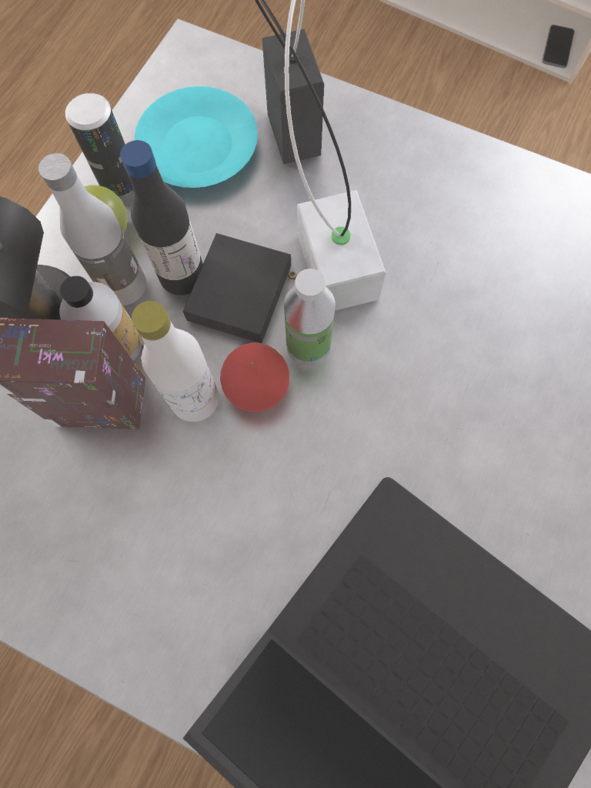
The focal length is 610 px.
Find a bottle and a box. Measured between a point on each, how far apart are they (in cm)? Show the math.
Bottle: at (308, 318), depth ≈ 63.7 cm
Box: at (238, 288), depth ≈ 75.6 cm
Offset across the image ≈ 10.0 cm
Depth offset = 75.6 − 63.7 = 11.9 cm
Straight-line distance = √(offset across the image² + depth offset²) = √(10.0² + 11.9²) = 15.5 cm
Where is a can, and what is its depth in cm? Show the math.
Pixel: (99, 141)
Edge pixels: (79, 95), (128, 192)
Size in the image = √((128 − 79)² + (192 − 95)²) = 109 px
Physical size ≈ 13.3 cm
Distance = focal length × physical size / size in the image = 610 × 13.3 / 109 = 74.4 cm
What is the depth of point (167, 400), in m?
0.668
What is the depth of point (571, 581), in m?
0.673
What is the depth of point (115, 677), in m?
0.648
